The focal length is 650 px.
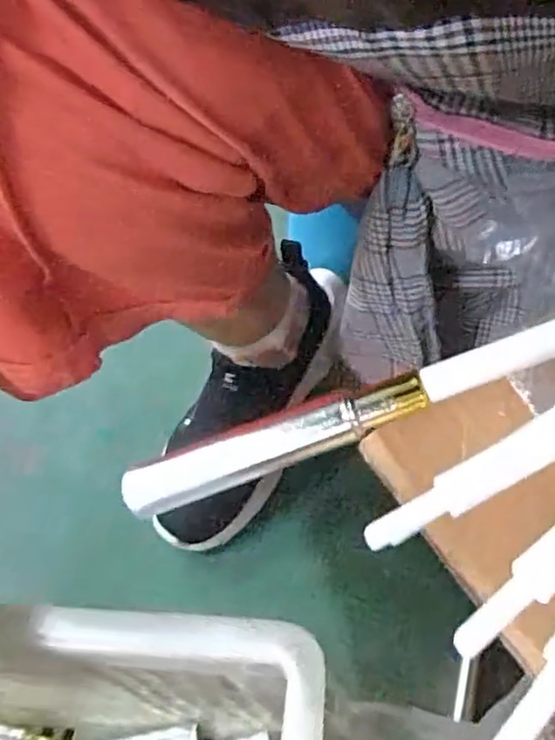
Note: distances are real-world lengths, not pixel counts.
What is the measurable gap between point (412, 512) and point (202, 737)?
1.253ft

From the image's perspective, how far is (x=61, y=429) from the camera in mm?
609

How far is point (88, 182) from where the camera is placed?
22.2 cm

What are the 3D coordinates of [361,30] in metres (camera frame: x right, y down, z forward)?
(0.025, -0.101, 0.180)

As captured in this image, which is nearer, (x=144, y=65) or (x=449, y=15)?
(x=449, y=15)

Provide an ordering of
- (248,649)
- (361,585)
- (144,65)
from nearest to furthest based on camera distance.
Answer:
(144,65) < (248,649) < (361,585)

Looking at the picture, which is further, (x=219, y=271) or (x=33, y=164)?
(x=219, y=271)

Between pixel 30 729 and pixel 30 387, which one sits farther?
pixel 30 729

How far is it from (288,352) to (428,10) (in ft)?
1.13

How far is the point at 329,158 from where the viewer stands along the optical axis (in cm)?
30.3

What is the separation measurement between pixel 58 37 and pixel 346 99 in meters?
0.14

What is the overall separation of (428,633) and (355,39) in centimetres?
43.6

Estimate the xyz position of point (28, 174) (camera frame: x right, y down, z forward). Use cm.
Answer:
(-7.9, -6.4, 21.0)

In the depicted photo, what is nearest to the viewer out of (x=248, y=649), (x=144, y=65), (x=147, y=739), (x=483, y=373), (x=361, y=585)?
(x=483, y=373)

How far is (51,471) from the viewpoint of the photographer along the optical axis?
0.60 metres

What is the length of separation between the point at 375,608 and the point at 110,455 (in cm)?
26.4

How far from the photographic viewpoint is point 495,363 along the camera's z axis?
172 millimetres

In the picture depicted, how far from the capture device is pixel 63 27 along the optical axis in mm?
179

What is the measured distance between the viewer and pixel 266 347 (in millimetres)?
481

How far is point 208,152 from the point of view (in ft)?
0.76

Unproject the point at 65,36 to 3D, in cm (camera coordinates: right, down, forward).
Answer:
(-6.0, -9.6, 18.1)

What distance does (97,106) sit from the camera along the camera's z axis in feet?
0.65

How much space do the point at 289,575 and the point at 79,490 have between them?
0.643ft
